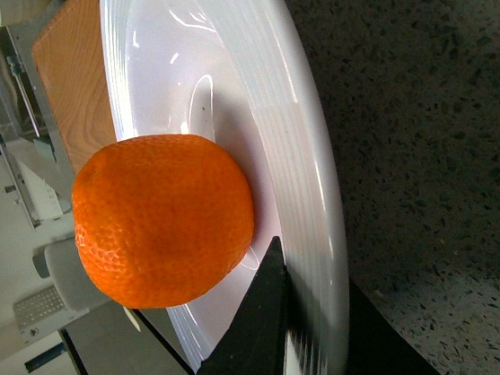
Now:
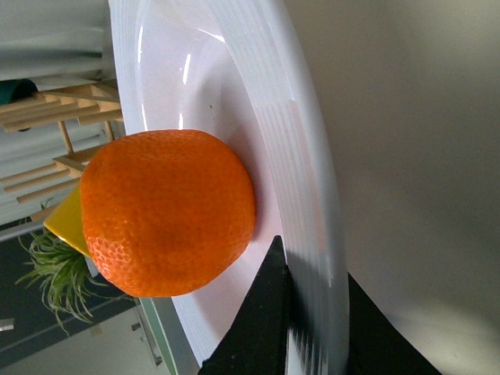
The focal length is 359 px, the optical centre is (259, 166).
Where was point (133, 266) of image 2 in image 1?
moved
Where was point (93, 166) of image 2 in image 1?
moved
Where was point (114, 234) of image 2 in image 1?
moved
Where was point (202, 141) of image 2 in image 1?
moved
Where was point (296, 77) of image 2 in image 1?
moved
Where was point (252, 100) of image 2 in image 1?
moved
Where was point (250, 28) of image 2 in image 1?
moved
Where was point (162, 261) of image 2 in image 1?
moved
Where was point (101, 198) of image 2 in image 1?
moved
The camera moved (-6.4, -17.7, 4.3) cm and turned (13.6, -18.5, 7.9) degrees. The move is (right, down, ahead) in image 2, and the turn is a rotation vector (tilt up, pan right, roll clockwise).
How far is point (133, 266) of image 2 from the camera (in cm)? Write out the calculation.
Same point in image 1: it moved, so can't triangulate
Estimated depth: about 12.4 cm
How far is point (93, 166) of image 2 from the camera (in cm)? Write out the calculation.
Same point in image 1: it moved, so can't triangulate
Estimated depth: about 13.7 cm
